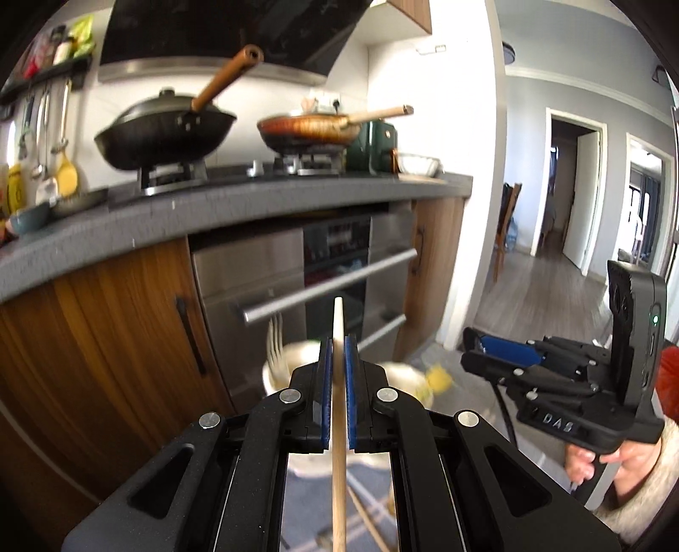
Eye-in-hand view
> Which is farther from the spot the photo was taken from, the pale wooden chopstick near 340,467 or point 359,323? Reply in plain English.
Of the pale wooden chopstick near 340,467 and point 359,323, the one farther from the camera is point 359,323.
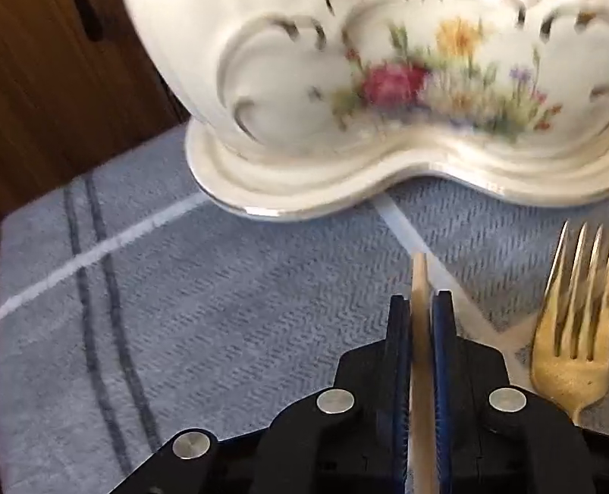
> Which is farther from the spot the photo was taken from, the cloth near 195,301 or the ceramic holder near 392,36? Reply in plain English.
Of the cloth near 195,301 and the ceramic holder near 392,36, the one farther from the camera is the cloth.
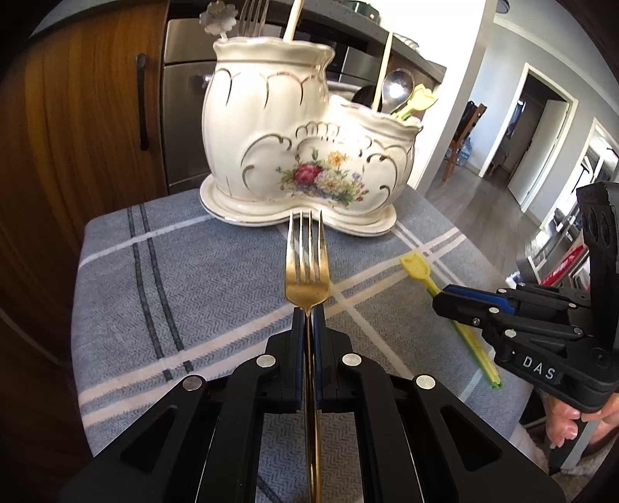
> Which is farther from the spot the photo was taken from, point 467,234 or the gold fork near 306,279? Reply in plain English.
Of point 467,234 and the gold fork near 306,279, the one farther from the camera is point 467,234.
